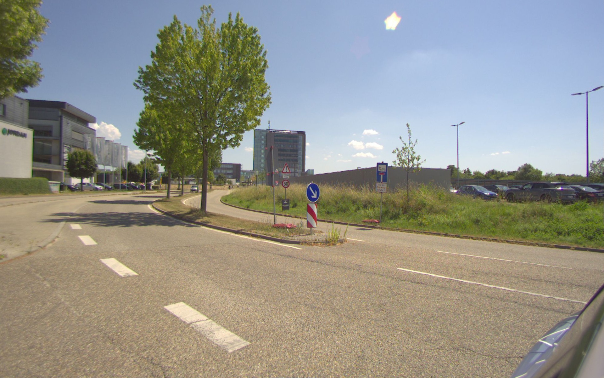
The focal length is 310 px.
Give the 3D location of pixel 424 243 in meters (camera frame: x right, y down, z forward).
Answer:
(4.07, 1.80, 10.07)

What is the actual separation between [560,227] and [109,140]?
55.6 m

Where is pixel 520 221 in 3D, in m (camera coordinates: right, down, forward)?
(9.02, 1.42, 12.68)

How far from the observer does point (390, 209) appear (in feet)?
53.8

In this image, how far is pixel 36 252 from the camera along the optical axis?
596 cm

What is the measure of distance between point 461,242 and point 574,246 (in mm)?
3583

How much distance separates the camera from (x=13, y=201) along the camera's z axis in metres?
19.6

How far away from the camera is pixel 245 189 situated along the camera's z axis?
38529 mm

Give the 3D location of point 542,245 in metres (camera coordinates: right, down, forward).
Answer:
(8.34, 1.96, 10.66)

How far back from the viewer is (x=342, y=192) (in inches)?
806

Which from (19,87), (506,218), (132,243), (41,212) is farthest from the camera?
(41,212)

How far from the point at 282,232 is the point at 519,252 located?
700cm

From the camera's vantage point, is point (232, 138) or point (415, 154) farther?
point (415, 154)

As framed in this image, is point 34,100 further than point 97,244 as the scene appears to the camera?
Yes

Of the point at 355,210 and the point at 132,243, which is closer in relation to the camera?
the point at 132,243

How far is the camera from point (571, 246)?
409 inches

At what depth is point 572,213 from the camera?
1263cm

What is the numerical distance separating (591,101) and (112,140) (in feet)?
199

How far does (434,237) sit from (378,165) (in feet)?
14.8

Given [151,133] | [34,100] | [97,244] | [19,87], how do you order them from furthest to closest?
[34,100] > [151,133] > [19,87] > [97,244]

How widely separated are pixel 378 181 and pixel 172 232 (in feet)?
31.2

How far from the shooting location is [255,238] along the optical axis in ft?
31.4

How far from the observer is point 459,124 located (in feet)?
149
